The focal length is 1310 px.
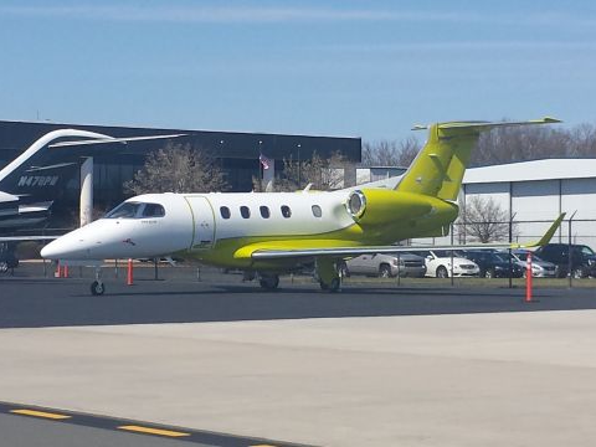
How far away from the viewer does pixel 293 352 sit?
59.1 feet

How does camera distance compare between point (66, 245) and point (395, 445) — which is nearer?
point (395, 445)

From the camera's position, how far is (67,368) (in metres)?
15.8

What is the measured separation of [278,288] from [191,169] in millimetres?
38780

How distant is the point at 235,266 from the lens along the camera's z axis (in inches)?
1419

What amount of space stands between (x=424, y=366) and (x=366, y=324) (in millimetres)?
7252

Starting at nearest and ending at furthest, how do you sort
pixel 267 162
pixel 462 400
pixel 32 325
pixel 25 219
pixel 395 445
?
pixel 395 445, pixel 462 400, pixel 32 325, pixel 25 219, pixel 267 162

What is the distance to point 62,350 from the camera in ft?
59.1

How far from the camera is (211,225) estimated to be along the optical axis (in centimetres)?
3540

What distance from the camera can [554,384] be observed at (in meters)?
14.3

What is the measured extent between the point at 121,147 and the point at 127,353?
28.3m

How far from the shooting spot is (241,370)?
15.6 m

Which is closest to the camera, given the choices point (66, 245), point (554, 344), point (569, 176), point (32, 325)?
point (554, 344)

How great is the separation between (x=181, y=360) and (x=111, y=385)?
107 inches

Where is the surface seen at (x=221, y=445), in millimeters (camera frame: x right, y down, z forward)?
(-603, 1750, 10373)

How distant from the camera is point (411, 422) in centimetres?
1151

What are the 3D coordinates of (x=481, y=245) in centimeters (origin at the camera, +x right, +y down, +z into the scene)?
(479, 57, 3448)

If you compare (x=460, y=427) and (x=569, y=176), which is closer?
(x=460, y=427)

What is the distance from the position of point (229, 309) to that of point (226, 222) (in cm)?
820

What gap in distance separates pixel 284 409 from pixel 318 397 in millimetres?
868

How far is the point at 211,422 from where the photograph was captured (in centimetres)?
1153

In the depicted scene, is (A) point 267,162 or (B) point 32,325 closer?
(B) point 32,325

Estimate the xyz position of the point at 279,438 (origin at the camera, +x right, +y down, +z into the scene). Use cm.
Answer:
(-15, 175, 1069)
